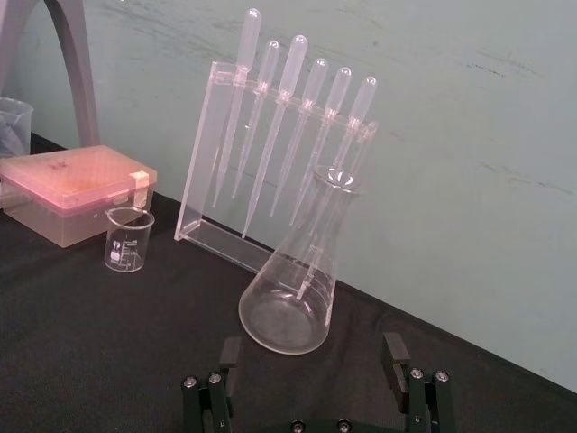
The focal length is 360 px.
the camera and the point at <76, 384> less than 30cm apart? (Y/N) Y
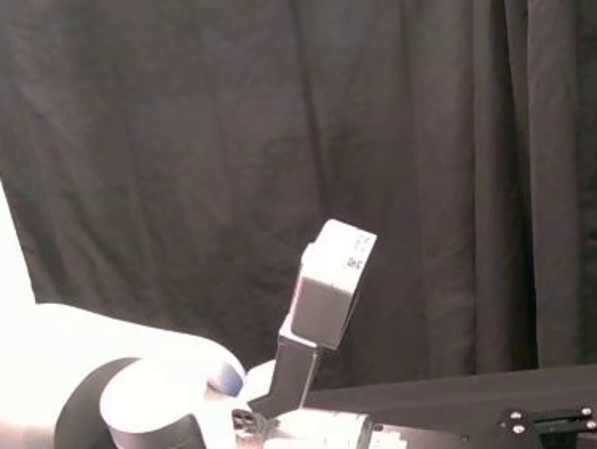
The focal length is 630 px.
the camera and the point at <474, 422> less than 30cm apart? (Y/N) N
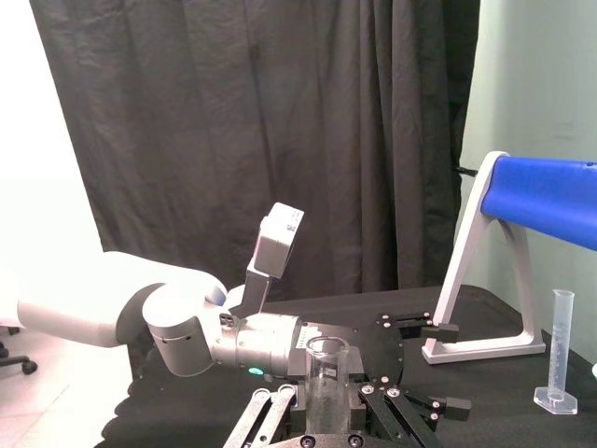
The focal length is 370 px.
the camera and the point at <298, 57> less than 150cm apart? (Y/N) Y
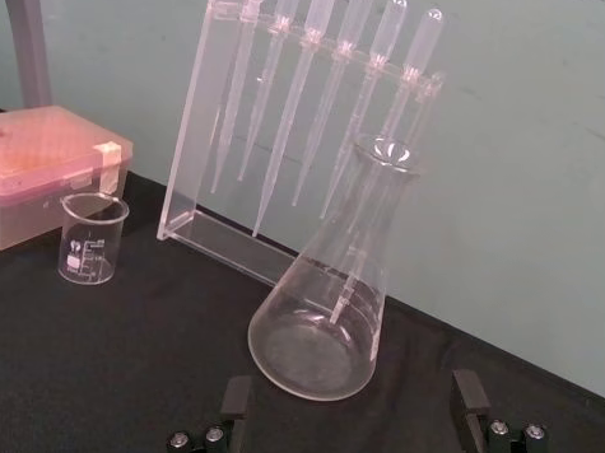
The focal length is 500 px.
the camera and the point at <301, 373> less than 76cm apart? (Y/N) Y
